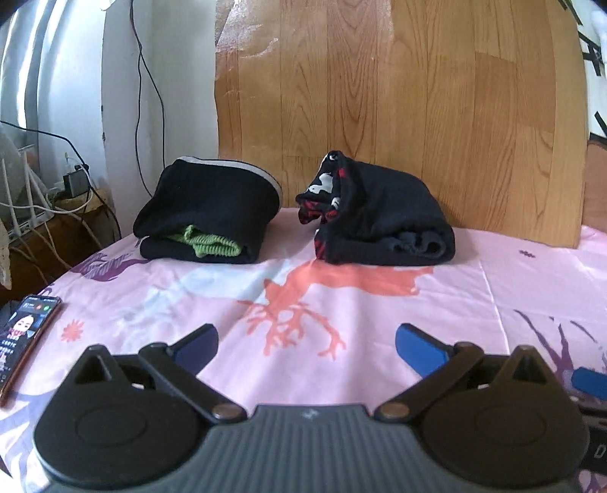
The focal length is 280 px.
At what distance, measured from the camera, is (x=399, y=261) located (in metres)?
0.306

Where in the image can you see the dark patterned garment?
(383, 219)

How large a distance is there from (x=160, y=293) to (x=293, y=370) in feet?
0.534

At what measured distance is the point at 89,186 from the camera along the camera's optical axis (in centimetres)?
39.0

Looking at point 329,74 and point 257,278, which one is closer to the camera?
point 257,278

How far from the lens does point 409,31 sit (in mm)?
327

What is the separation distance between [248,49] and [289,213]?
12.74 inches

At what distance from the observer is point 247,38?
15.56 inches

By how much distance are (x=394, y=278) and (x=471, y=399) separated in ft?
0.770

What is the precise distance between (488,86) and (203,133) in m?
0.535

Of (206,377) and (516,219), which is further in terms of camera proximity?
(516,219)

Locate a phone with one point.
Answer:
[25,333]

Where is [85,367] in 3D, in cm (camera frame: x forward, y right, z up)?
(6.6, -7.2, -3.4)

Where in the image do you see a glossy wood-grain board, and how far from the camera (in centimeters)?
[398, 113], 40.1 centimeters

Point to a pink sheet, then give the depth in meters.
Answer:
(378,303), 0.250 meters

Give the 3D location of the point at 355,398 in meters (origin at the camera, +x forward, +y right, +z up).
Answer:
(0.164, 0.029, -0.087)

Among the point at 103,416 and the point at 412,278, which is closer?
the point at 103,416

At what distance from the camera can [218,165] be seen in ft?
1.211

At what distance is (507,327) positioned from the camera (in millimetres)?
209

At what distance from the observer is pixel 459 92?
1.151 ft

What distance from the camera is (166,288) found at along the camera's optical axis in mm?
266
